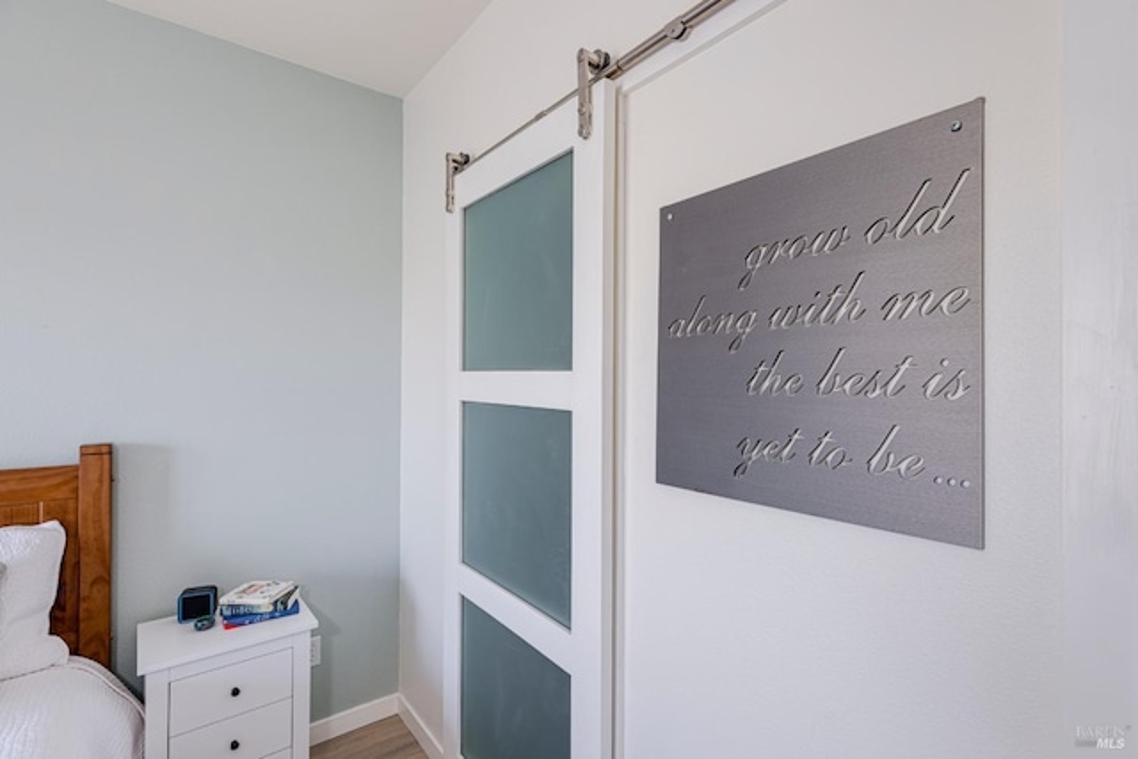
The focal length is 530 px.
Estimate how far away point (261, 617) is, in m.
1.772
